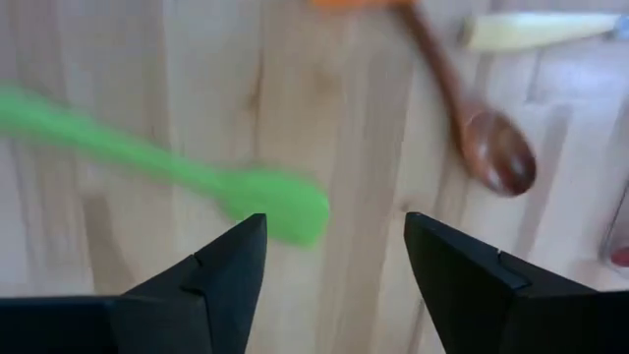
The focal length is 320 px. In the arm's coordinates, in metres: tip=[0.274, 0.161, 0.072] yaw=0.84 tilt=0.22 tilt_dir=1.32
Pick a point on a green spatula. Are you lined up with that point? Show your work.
Green spatula: at (187, 172)
Spot straight below the gripper: (303, 171)
Gap right in the image ≈ -0.064 m
Gap up in the image ≈ 0.003 m
Image right, in the arm's axes = (cos(yaw), sin(yaw)) = (cos(0.84), sin(0.84)) = (0.667, 0.745)
Image up, in the arm's axes = (-sin(yaw), cos(yaw)) = (-0.745, 0.667)
Move = gap right · image right + gap up · image up = -0.064 · (0.667, 0.745) + 0.003 · (-0.745, 0.667) = (-0.045, -0.046) m
Goal = tip + move = (0.274, 0.161) + (-0.045, -0.046) = (0.229, 0.115) m
Distance to move = √((-0.045)² + (-0.046)²) = 0.064 m
Lined up (within 0.02 m)? 0.064 ≥ 0.02, so no
